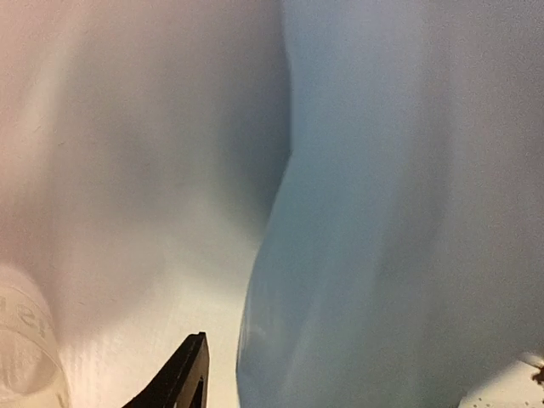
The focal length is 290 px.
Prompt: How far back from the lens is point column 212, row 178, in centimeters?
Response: 13.2 cm

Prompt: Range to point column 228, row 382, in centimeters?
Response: 14.9 cm

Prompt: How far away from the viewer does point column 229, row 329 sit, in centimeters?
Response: 14.6 cm

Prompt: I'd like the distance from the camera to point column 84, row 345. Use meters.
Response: 0.093 m

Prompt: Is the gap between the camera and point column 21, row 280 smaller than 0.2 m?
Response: yes

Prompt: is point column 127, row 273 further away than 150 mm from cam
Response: no

